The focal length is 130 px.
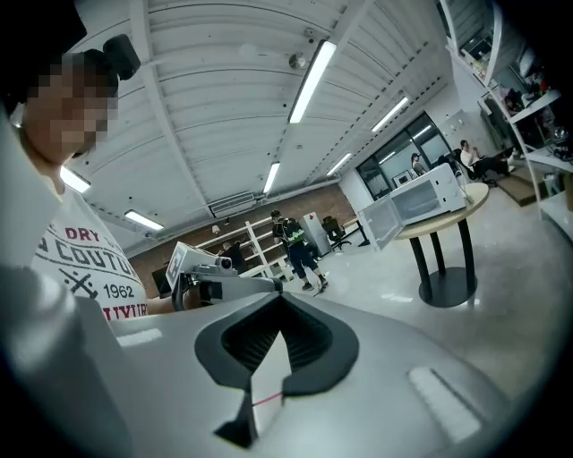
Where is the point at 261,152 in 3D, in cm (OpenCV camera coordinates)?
(-49.1, -170.4, 282.1)

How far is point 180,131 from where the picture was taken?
1427mm

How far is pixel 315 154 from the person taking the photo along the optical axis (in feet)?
12.467

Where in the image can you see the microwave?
[422, 201]

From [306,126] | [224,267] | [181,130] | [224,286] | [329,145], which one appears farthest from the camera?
[329,145]

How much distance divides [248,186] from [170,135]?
2800 mm

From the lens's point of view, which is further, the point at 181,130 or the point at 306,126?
the point at 306,126

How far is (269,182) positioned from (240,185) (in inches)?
36.34

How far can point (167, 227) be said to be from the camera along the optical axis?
363.2 centimetres

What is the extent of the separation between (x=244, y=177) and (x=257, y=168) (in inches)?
17.16

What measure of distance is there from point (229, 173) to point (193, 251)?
10.858 feet

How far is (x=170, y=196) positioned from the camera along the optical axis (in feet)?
8.401

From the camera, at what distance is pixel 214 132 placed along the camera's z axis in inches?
70.13

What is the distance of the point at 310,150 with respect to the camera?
11.479 feet

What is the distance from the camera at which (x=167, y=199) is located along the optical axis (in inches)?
102.85

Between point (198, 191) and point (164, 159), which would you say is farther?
point (198, 191)

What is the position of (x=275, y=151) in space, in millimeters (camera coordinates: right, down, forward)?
(-196, -1808, 2970)

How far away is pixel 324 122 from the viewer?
2556mm
